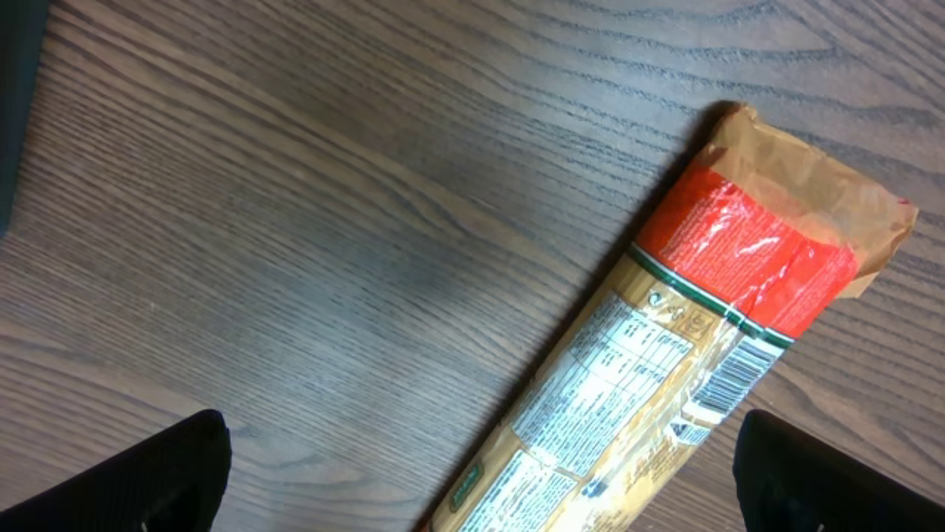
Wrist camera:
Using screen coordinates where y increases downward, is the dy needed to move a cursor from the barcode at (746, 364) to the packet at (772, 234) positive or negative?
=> negative
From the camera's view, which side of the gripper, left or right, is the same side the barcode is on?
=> right
